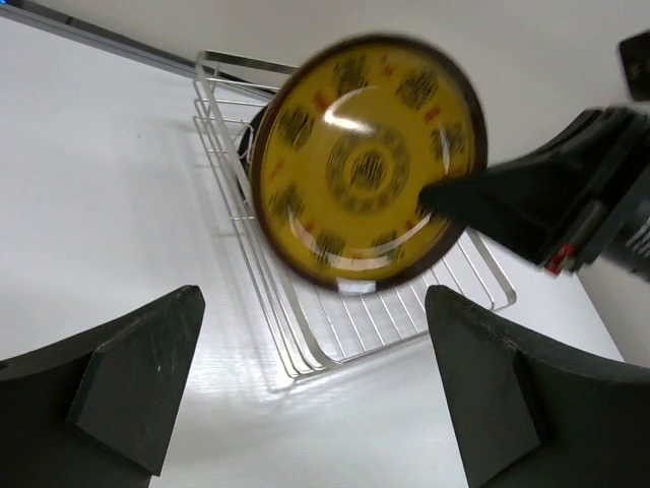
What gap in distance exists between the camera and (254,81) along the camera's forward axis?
0.671 m

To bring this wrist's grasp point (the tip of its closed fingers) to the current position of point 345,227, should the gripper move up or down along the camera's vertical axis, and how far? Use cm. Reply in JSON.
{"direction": "up", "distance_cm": 3.1}

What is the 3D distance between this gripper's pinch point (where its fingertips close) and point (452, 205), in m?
0.147

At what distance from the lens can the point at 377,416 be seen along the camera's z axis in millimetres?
440

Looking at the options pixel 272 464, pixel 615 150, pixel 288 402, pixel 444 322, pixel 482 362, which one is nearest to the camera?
pixel 482 362

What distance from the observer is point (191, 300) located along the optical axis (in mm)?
139

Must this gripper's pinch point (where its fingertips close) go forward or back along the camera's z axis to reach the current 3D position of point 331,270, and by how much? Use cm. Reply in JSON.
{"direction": "forward", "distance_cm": 11.7}

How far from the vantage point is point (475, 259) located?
0.701 m

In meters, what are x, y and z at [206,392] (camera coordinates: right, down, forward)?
(-0.113, 0.133, 0.368)

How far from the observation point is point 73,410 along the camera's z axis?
7.5cm

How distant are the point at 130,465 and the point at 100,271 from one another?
33.3 centimetres

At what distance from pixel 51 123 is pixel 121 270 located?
20.2cm

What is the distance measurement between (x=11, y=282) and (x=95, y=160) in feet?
0.548

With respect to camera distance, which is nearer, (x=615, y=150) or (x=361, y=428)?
(x=615, y=150)

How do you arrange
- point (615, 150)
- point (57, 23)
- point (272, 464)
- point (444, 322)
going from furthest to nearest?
point (57, 23) > point (272, 464) > point (615, 150) > point (444, 322)

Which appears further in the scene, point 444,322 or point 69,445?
point 444,322

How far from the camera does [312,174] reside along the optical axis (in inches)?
10.28

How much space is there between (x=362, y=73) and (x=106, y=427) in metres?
0.227

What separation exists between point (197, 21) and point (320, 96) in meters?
0.448

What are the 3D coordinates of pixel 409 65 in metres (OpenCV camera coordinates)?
(0.050, -0.112, 0.241)

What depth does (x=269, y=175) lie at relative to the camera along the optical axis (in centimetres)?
24.9

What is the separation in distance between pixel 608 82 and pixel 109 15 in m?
0.922

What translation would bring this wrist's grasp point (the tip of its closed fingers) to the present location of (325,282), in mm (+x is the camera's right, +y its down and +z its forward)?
(4, 5, 114)

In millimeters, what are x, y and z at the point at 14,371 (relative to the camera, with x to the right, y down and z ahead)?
(-56, 22, 70)

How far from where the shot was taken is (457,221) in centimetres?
26.0

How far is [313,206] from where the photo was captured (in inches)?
10.43

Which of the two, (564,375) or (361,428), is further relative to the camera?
(361,428)
